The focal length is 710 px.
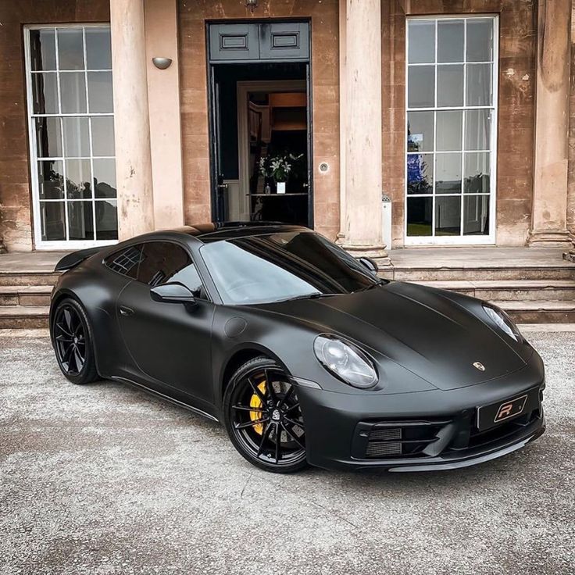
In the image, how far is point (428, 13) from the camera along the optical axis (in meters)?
10.7

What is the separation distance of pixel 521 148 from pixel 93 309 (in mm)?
7795

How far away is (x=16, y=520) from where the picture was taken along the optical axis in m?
3.44

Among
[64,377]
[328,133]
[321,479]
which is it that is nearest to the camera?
[321,479]

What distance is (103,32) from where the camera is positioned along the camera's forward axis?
36.4ft

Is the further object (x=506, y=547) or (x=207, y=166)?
(x=207, y=166)

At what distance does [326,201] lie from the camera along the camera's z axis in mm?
11016

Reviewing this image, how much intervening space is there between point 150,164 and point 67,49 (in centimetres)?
349

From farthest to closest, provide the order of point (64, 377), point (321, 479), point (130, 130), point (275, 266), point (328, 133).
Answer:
point (328, 133) > point (130, 130) > point (64, 377) > point (275, 266) > point (321, 479)

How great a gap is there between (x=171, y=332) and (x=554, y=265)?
5660mm

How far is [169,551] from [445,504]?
136 cm

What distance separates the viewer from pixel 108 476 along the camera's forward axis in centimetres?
397

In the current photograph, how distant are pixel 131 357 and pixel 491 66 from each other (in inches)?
323

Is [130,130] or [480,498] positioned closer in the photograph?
[480,498]

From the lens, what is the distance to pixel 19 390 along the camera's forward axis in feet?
18.8

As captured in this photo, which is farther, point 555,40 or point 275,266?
point 555,40

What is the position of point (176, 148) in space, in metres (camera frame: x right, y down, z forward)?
(-1.70, -2.12, 10.87)

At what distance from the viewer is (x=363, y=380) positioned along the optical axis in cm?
361

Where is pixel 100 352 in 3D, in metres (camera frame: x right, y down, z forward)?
(-1.43, 0.50, 5.42)

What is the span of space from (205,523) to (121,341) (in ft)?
6.85

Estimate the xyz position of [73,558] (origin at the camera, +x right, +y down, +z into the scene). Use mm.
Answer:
(-927, 1173, 3068)

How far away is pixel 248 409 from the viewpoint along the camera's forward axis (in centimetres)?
399

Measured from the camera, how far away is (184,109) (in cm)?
1091
